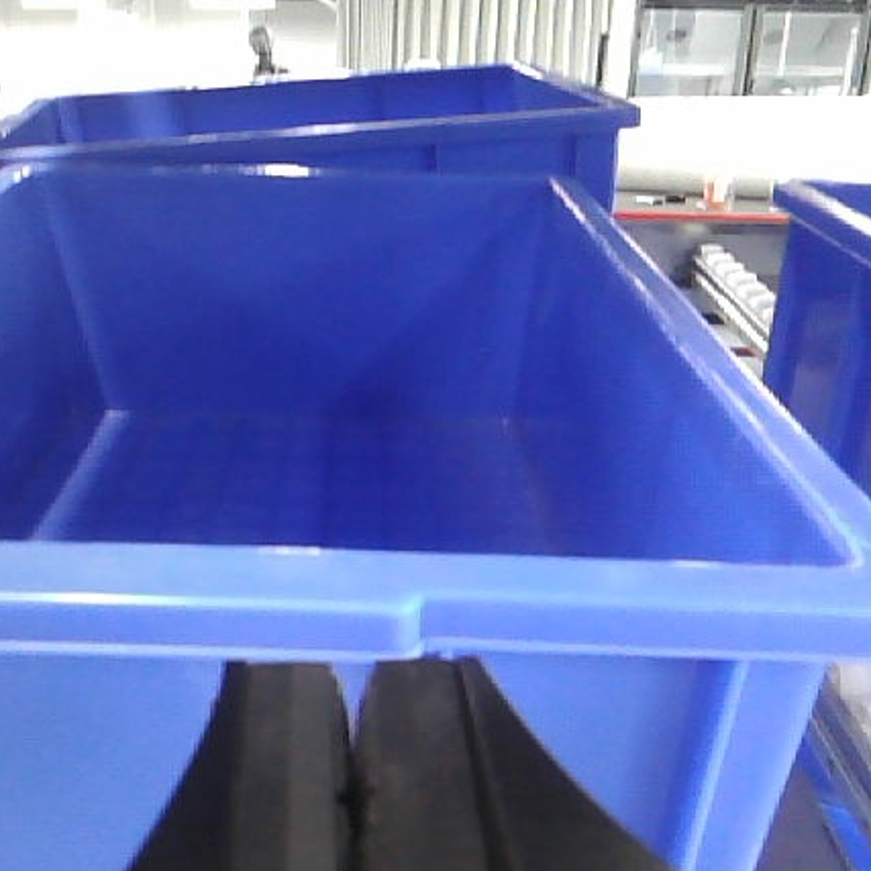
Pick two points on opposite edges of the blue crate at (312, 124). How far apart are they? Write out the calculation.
Physical size ≈ 47.5 cm
Edges: (26, 111), (616, 139)
Apparent size = √((616 - 26)² + (139 - 111)²) = 591 px
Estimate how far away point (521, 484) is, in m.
0.61
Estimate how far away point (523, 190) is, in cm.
63.7
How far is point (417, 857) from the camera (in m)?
0.08
